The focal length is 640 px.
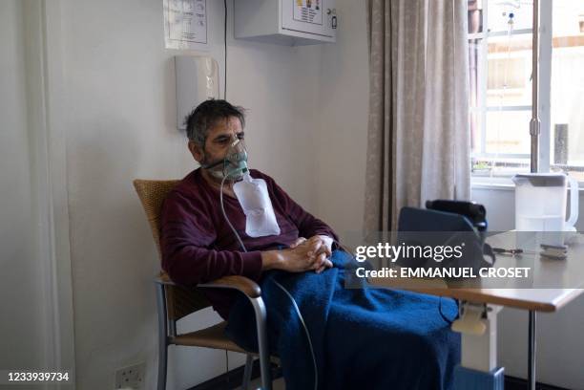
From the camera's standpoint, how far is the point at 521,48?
2.68 meters

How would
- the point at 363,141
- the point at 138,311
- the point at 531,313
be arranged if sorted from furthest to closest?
the point at 363,141 > the point at 138,311 > the point at 531,313

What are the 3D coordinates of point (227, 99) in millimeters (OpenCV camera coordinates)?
(-271, -399, 2674)

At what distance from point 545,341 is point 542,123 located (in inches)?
34.8

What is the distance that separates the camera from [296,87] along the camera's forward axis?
304 cm

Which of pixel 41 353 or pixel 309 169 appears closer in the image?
pixel 41 353

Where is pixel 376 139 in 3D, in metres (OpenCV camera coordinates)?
(0.37, -0.24, 2.78)

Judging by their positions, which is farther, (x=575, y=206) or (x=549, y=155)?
(x=549, y=155)

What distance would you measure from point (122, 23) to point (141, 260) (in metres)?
0.85

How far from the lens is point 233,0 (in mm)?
2654

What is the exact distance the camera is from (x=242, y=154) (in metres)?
2.18

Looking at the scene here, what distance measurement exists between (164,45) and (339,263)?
3.45 ft

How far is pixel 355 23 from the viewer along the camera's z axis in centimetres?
300

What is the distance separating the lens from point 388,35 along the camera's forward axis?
2.73 m

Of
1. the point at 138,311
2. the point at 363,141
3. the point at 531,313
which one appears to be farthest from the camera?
the point at 363,141

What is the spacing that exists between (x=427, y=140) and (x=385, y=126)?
0.69 ft

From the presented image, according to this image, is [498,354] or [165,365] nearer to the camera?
[165,365]

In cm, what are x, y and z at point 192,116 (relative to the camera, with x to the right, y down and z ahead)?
(-35, -28, 225)

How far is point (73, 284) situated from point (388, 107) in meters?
1.47

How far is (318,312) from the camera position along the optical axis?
1802mm

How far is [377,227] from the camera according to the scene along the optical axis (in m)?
2.81

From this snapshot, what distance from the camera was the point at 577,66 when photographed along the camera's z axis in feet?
8.34

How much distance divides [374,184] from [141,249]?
41.4 inches
